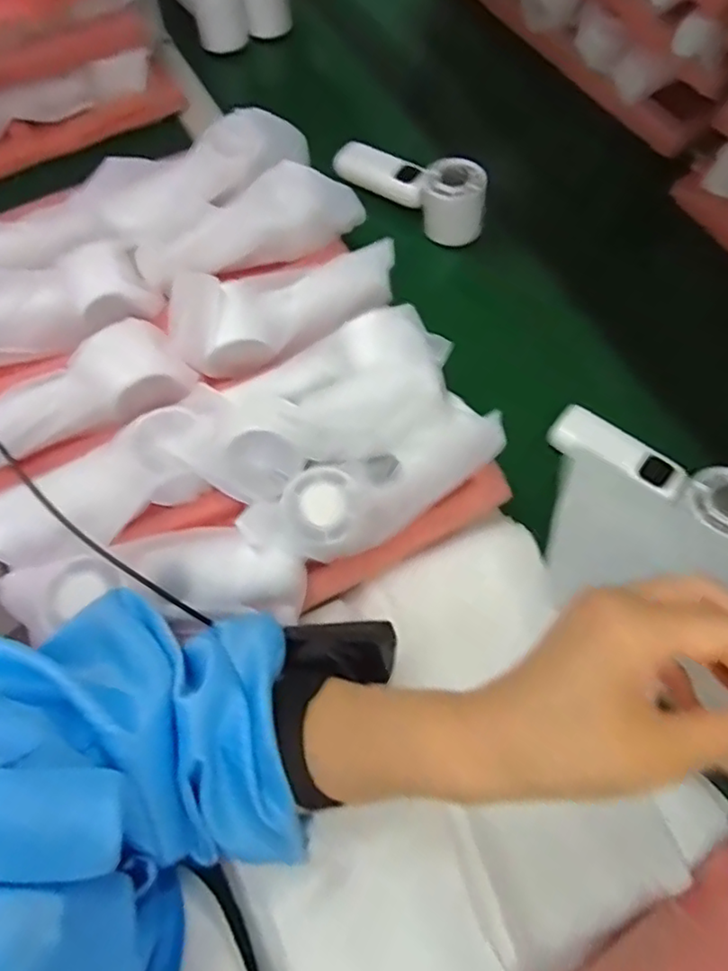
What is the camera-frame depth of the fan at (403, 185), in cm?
56.5
